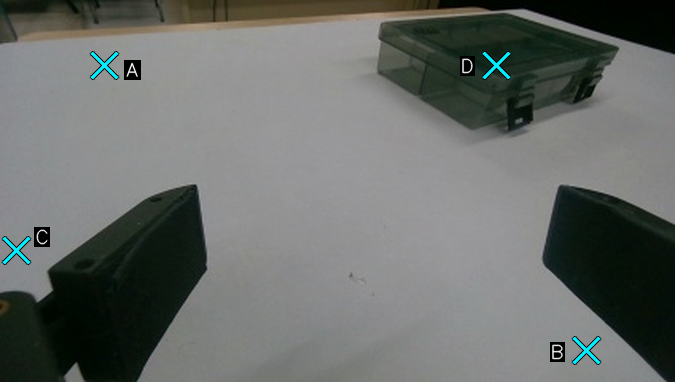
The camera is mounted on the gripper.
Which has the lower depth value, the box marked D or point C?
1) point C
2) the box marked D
1

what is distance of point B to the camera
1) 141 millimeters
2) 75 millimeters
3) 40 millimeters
1

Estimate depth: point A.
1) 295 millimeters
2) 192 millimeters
1

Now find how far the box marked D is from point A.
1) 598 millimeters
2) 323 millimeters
2

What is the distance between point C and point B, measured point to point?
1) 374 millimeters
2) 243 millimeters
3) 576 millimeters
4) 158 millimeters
2

